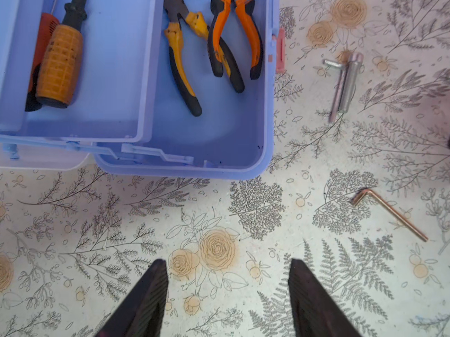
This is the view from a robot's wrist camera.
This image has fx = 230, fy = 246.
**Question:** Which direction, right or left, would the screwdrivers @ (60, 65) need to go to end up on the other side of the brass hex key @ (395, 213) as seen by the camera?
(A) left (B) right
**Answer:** B

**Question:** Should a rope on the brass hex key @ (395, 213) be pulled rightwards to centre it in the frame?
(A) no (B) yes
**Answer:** A

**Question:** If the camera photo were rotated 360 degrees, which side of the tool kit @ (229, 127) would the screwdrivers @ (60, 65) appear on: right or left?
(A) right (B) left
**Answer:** B

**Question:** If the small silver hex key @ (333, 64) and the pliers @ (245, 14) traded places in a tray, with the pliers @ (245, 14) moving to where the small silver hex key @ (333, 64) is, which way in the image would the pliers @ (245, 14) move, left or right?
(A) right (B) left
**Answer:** A

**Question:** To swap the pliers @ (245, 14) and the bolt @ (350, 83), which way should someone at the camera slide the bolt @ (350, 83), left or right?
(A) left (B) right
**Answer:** A

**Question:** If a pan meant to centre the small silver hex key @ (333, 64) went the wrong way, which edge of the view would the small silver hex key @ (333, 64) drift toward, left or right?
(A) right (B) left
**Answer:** A

